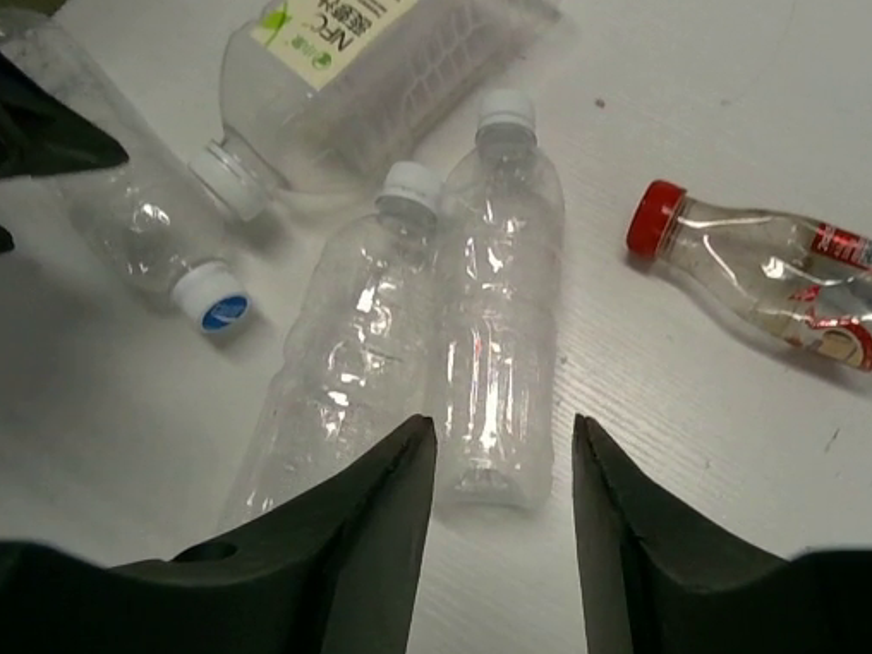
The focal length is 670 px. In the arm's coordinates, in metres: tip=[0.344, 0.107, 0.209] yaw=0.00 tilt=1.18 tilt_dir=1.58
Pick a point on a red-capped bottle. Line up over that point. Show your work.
Red-capped bottle: pixel (788, 278)
Going straight down, the gripper lands at: (525, 499)
Gap right in the image ≈ 0.128 m
Gap up in the image ≈ 0.105 m
Image right, in the arm's axes = (cos(yaw), sin(yaw)) = (cos(0.00), sin(0.00)) = (1.000, 0.000)
Image up, in the arm's axes = (-sin(yaw), cos(yaw)) = (0.000, 1.000)
Move = gap right * image right + gap up * image up = 0.128 * (1.000, 0.000) + 0.105 * (0.000, 1.000) = (0.128, 0.105) m
Goal = tip + move = (0.344, 0.107) + (0.128, 0.105) = (0.472, 0.212) m
Length of the move = sqrt(0.128^2 + 0.105^2) = 0.166 m
Lined up already (within 0.02 m)? 0.166 >= 0.02, so no
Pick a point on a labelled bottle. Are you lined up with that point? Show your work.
Labelled bottle: pixel (385, 55)
Going straight down, the gripper lands at: (525, 499)
Gap right in the image ≈ -0.069 m
Gap up in the image ≈ 0.207 m
Image right, in the arm's axes = (cos(yaw), sin(yaw)) = (cos(0.00), sin(0.00)) = (1.000, 0.000)
Image up, in the arm's axes = (-sin(yaw), cos(yaw)) = (0.000, 1.000)
Move = gap right * image right + gap up * image up = -0.069 * (1.000, 0.000) + 0.207 * (0.000, 1.000) = (-0.069, 0.207) m
Goal = tip + move = (0.344, 0.107) + (-0.069, 0.207) = (0.275, 0.314) m
Length of the move = sqrt((-0.069)^2 + 0.207^2) = 0.218 m
Lined up (within 0.02 m)? 0.218 >= 0.02, so no
